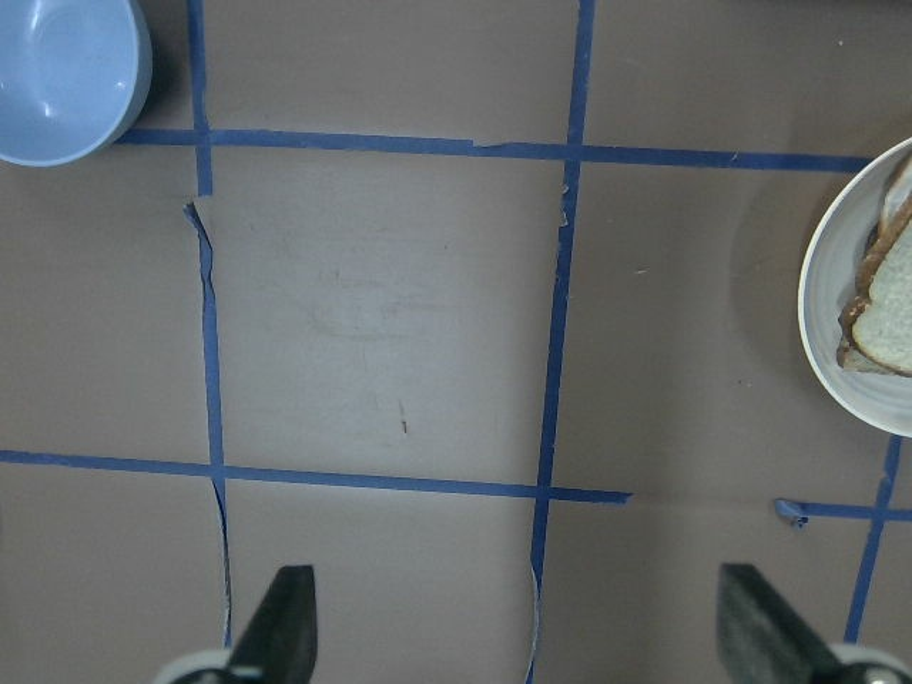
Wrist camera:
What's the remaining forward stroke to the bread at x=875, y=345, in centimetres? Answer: The along-axis distance from the fingertips to the bread at x=875, y=345 works out to 26.3 cm.
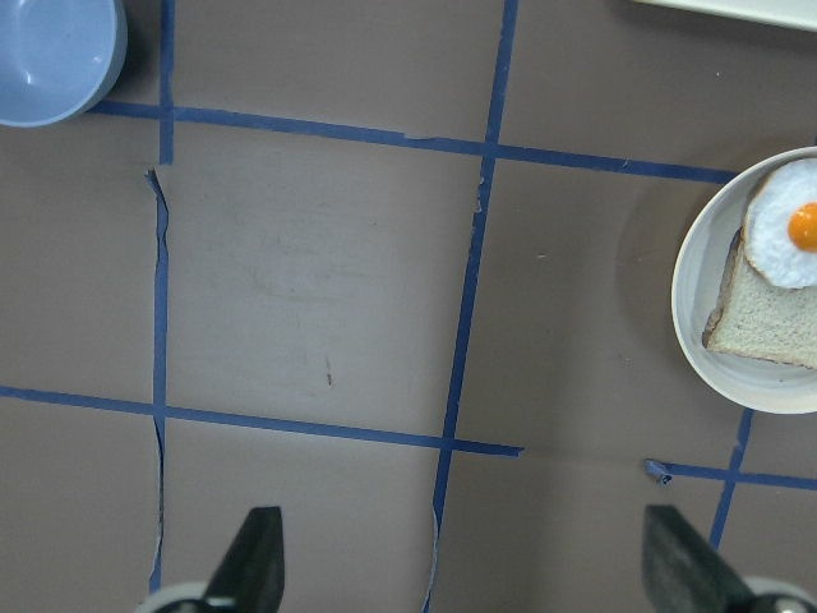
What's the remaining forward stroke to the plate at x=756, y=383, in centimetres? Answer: The along-axis distance from the fingertips to the plate at x=756, y=383 works out to 30.2 cm.
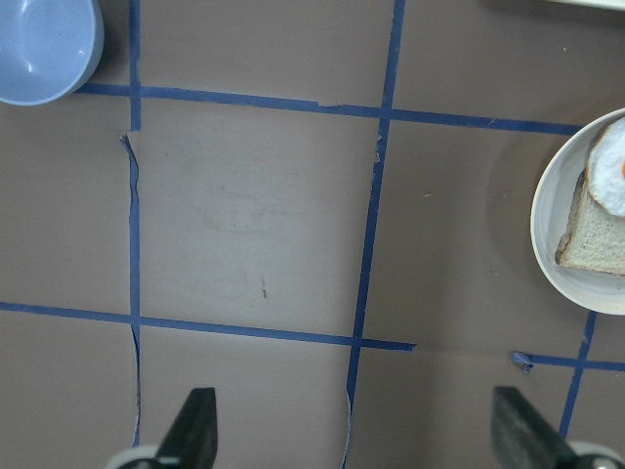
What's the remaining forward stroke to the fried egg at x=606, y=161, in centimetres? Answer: The along-axis distance from the fingertips to the fried egg at x=606, y=161 works out to 26.0 cm.
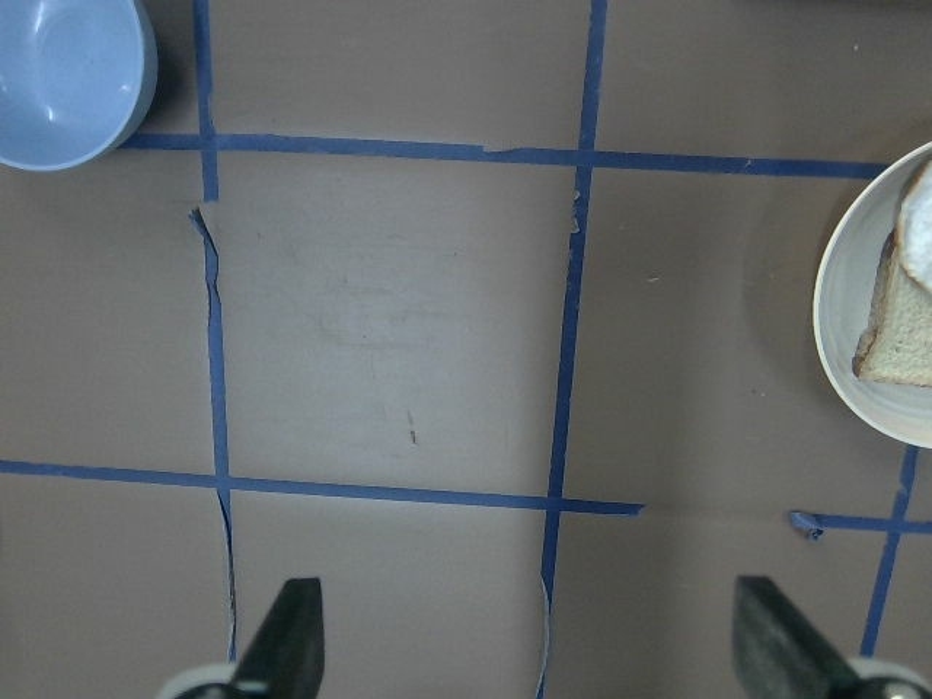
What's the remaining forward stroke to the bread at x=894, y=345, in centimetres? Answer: The along-axis distance from the fingertips to the bread at x=894, y=345 works out to 26.9 cm.
